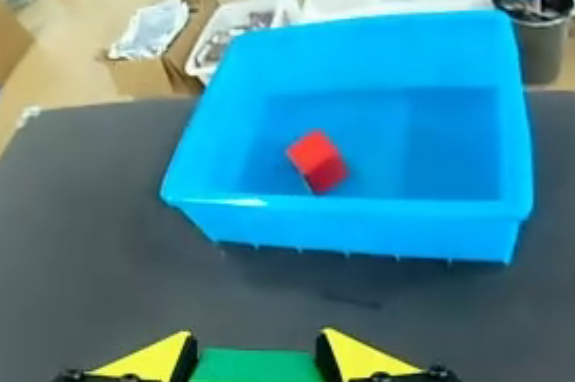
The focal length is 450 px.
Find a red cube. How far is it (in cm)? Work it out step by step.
Position in the image: (315, 158)
Endpoints: (302, 139), (334, 183)
Apparent span = sqrt((334 - 302)**2 + (183 - 139)**2) = 54 px
Physical span ~ 3.9 cm
Depth = focal length * physical span / apparent span = 450 * 3.9 / 54 = 32.5 cm
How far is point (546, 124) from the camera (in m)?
0.284
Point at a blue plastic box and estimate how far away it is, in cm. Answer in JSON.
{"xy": [414, 95], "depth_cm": 34.2}
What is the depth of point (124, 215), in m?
0.388
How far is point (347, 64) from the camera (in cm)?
35.0
